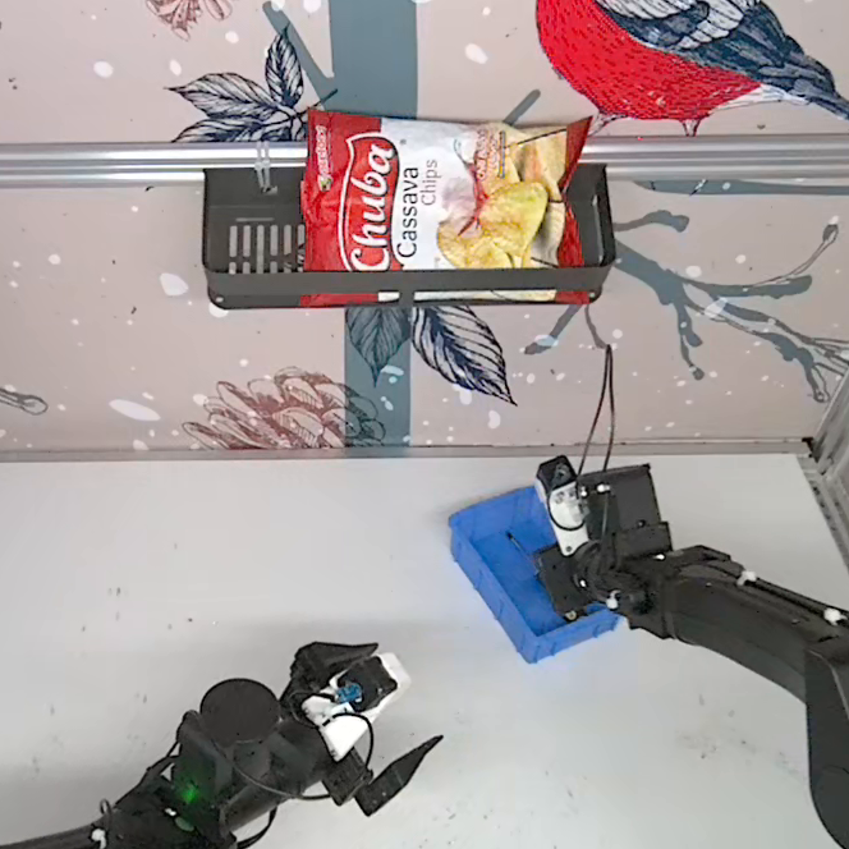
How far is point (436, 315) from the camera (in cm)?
113.2
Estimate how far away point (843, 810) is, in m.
0.548
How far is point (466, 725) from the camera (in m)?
0.981
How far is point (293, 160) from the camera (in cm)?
92.0
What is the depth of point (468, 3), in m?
0.871
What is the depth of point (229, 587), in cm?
109.2
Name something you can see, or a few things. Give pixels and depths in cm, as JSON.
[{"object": "red cassava chips bag", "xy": [379, 192], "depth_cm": 89.2}]
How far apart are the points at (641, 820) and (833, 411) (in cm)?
64.2
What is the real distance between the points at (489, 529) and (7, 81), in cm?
70.1
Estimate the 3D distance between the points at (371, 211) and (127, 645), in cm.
54.7
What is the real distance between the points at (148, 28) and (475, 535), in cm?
63.6
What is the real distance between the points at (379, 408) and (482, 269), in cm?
36.2
